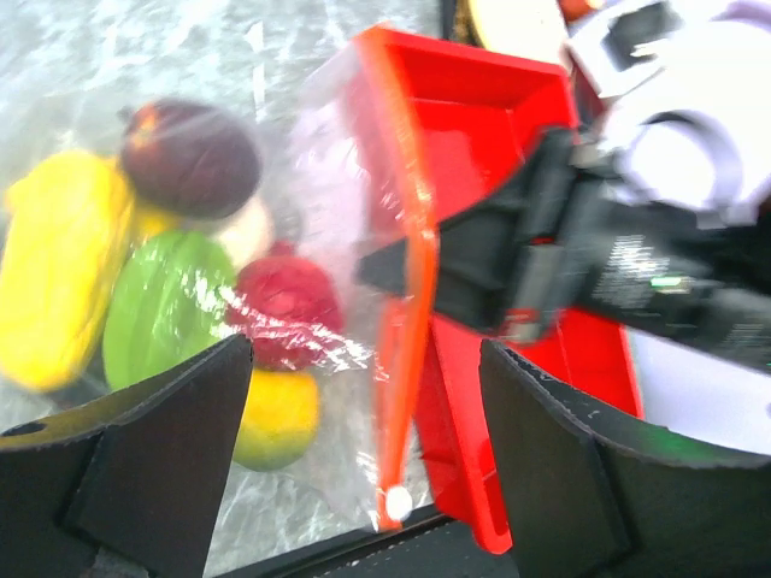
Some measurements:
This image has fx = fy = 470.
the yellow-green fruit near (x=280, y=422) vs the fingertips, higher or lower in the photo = Lower.
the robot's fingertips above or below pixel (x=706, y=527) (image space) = Above.
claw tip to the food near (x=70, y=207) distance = 176 millimeters.
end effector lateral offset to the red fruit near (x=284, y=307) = 48 millimeters left.
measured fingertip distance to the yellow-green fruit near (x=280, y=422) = 123 millimeters.
